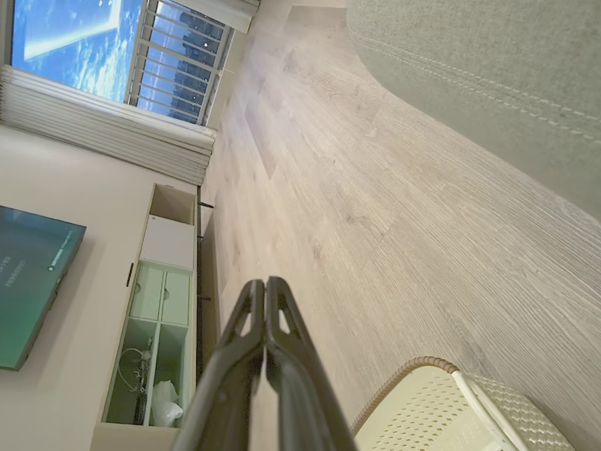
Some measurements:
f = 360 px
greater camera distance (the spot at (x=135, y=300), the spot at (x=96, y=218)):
The spot at (x=96, y=218).
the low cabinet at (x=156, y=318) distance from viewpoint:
1.63 meters.
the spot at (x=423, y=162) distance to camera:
0.78 meters.
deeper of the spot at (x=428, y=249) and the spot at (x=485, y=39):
The spot at (x=428, y=249).
